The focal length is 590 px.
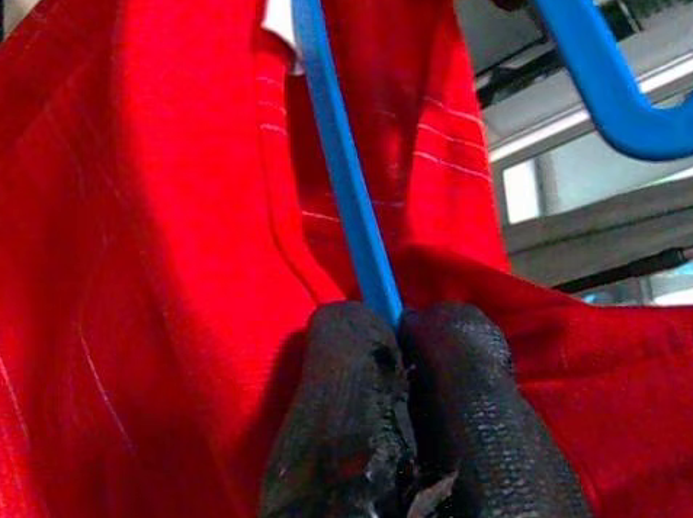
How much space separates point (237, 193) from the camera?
0.114m

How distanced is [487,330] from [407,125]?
0.100m

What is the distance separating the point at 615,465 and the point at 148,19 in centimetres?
11.9

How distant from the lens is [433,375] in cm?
7.4

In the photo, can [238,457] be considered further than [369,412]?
Yes

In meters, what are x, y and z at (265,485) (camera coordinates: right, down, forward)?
(-0.009, 0.024, 0.063)

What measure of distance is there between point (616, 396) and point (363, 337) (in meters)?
0.049

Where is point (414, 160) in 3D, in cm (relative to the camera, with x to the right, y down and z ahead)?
(1.9, -2.7, 16.4)

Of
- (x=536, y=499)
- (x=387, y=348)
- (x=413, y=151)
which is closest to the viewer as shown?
(x=536, y=499)

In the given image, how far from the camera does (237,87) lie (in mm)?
125

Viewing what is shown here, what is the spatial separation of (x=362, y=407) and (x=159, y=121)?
0.073m

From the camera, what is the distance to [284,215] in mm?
119

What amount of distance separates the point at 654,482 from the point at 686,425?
10 millimetres

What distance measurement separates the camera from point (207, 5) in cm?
12.7

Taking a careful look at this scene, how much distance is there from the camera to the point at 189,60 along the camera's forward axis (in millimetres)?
120

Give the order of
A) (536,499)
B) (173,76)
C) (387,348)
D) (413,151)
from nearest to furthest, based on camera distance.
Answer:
(536,499)
(387,348)
(173,76)
(413,151)

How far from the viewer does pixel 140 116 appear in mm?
111

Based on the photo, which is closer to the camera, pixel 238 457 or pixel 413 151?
pixel 238 457

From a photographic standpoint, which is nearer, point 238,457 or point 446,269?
point 238,457

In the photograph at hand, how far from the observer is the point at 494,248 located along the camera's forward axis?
0.174 m

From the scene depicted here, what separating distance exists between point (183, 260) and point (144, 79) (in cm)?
3.9

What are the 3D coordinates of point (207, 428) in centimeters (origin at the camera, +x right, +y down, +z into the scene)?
(-2.3, 2.8, 9.5)

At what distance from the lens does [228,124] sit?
4.72 inches
